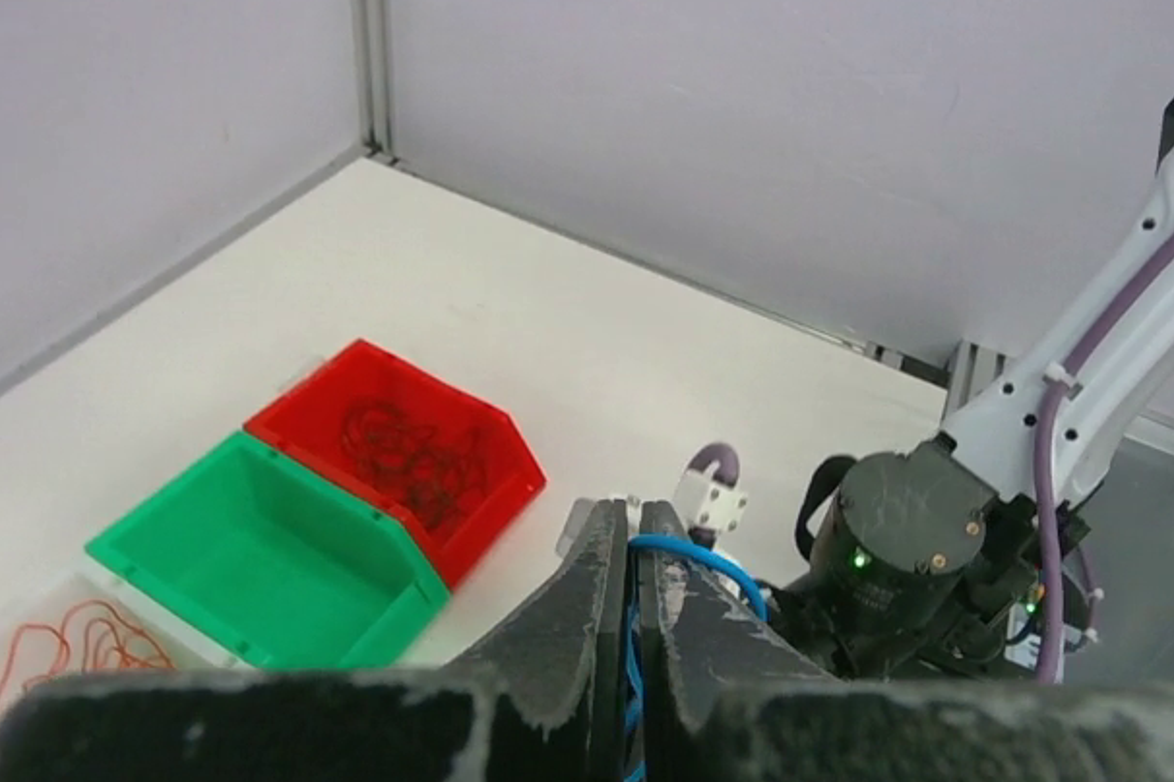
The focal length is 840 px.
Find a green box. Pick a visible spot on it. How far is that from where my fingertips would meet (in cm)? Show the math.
Where the fingertips would meet: at (633, 512), depth ≈ 14.9 cm
Green box: at (285, 568), depth ≈ 58.9 cm
Forward = object depth − fingertip depth = 58.9 − 14.9 = 44.0 cm
Right of the fingertips ≈ -25.1 cm
Down from the fingertips ≈ 9.5 cm
Straight-line distance = √(forward² + right² + down²) = √(44.0² + (-25.1)² + 9.5²) = 51.5 cm
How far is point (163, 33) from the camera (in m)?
0.695
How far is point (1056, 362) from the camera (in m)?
0.375
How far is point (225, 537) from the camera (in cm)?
58.8
